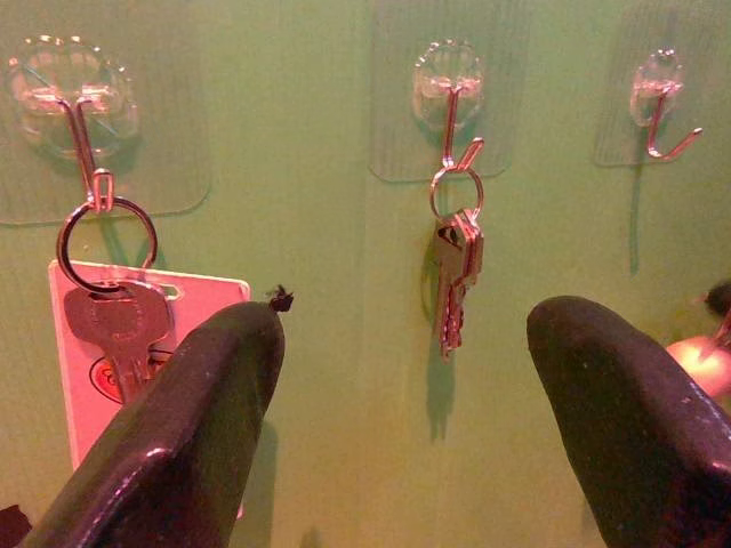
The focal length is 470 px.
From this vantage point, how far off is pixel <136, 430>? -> 5.9 cm
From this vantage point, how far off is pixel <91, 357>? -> 12.7 cm
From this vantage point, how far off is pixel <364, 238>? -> 15.7 cm
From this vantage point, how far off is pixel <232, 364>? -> 7.2 cm
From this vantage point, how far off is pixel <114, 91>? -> 11.4 cm
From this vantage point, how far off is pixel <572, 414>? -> 8.4 cm
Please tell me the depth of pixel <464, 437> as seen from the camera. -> 21.2 cm
